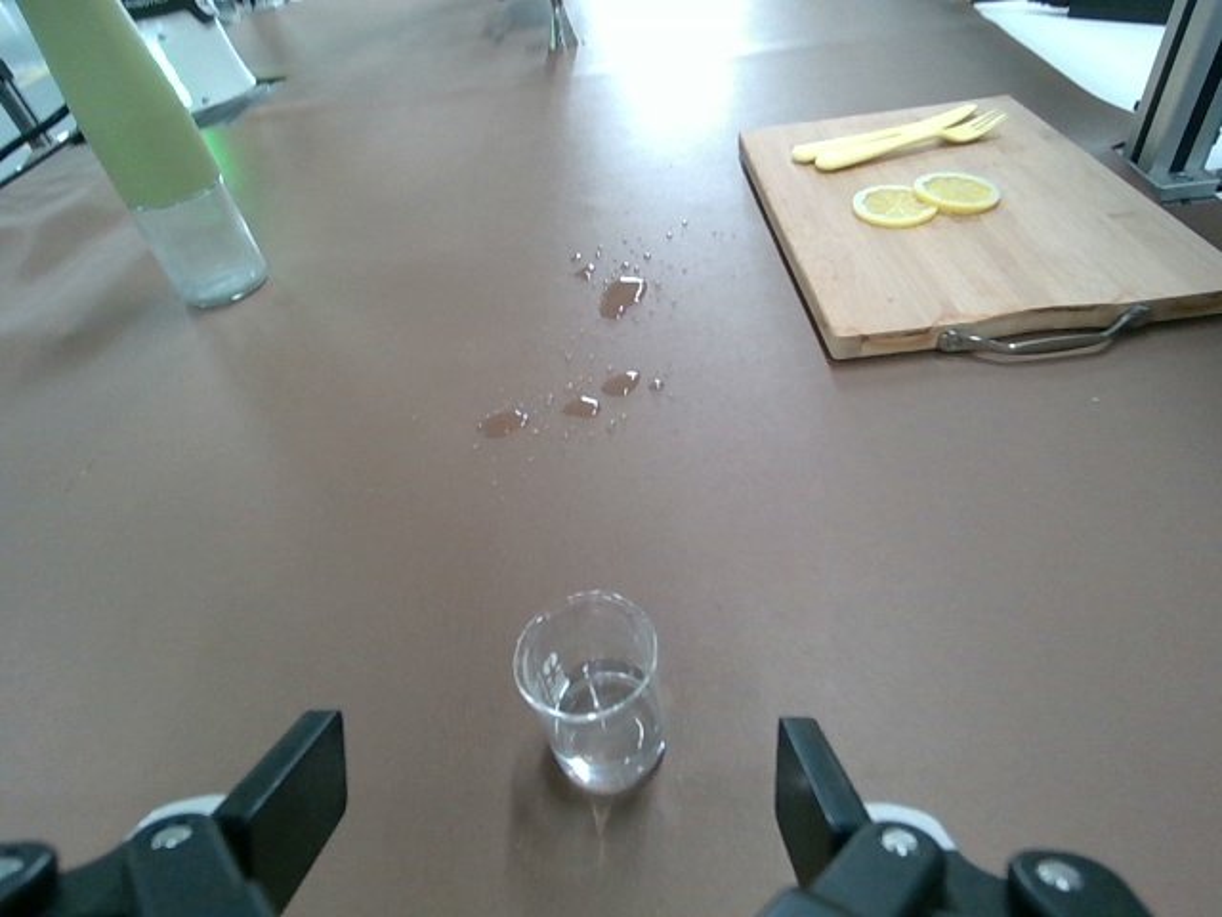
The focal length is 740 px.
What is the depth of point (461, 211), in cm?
65.6
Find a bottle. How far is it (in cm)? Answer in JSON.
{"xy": [149, 148], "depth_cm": 50.7}
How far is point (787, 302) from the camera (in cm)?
48.4
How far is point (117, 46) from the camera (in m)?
0.474
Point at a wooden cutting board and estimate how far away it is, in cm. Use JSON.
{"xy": [1075, 247], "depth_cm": 45.8}
